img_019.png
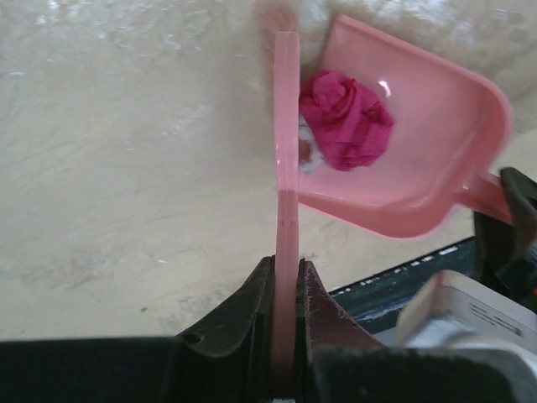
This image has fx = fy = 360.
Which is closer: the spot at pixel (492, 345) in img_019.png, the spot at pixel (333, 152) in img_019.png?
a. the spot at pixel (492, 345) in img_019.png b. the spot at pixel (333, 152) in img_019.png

a. the spot at pixel (492, 345) in img_019.png

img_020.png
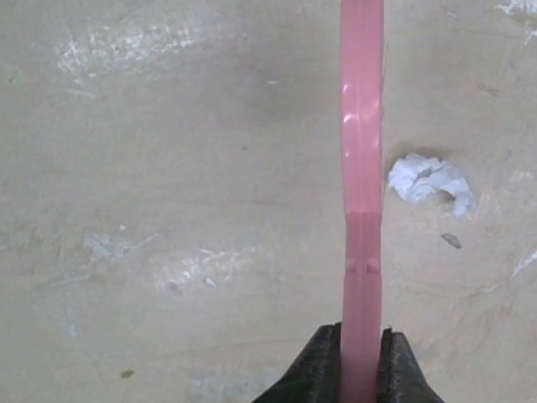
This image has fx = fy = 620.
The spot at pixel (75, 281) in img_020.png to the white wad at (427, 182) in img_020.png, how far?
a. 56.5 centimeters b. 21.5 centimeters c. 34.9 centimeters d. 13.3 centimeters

b. 21.5 centimeters

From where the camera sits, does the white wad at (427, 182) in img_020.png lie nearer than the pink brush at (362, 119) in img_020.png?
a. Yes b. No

b. No

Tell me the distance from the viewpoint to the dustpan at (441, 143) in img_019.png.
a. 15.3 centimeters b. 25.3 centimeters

b. 25.3 centimeters

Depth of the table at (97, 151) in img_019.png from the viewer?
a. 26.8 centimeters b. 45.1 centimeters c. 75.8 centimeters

a. 26.8 centimeters

